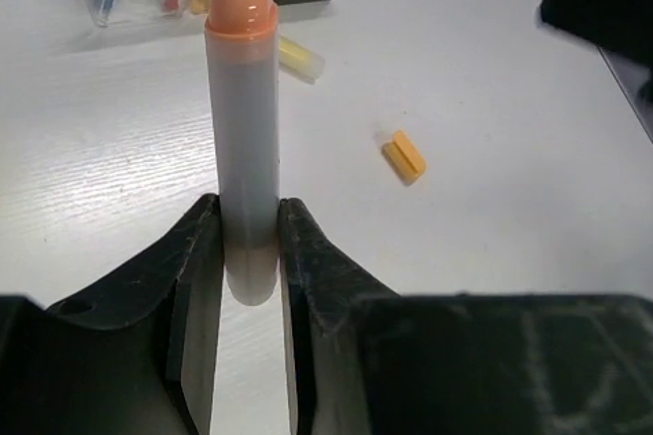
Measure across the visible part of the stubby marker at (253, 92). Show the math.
Real size ≈ 1.5 cm
Endpoints: (211, 92), (278, 92)
Size in the image = 278 − 211 = 67 px
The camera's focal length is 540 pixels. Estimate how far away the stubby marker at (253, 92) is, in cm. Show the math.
Distance from the camera = focal length × real size ÷ size in the image = 540 × 1.5 ÷ 67 = 12.1 cm
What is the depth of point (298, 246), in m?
0.103
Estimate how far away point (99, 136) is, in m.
0.379
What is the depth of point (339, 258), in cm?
9.6
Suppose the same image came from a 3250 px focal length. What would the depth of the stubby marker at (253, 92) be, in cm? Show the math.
Distance from the camera = focal length × real size ÷ size in the image = 3250 × 1.5 ÷ 67 = 72.8 cm
